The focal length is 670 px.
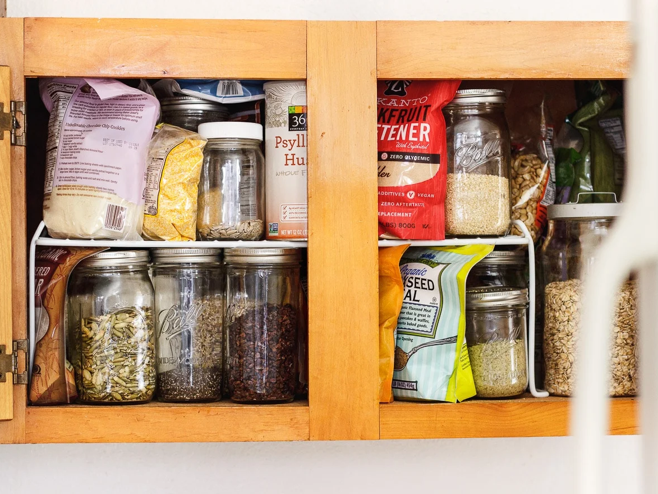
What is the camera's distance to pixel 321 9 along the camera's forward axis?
1335mm

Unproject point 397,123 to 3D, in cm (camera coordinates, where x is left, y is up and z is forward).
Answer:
(-11, 19, 105)

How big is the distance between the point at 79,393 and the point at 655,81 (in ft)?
3.15

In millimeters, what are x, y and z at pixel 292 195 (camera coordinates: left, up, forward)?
(55, 78, 1014)

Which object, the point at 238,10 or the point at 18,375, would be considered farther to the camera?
the point at 238,10

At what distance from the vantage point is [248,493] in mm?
1322

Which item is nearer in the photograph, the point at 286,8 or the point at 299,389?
the point at 299,389

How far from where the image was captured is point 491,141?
1088 millimetres

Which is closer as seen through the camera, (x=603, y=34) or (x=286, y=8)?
(x=603, y=34)

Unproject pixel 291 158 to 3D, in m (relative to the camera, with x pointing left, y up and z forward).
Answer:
(0.06, 0.13, 1.02)

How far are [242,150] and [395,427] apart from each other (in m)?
0.48

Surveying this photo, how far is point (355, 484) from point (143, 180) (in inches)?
28.8

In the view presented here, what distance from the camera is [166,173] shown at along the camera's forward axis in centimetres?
102

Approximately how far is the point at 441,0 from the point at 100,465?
3.74 ft

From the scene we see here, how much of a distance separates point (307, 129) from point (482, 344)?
44 centimetres

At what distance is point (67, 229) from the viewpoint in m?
0.98

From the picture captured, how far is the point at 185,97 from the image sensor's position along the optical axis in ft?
3.56

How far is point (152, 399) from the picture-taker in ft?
3.42

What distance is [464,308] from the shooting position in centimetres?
104

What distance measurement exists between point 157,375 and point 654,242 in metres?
0.90

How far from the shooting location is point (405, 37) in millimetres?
964
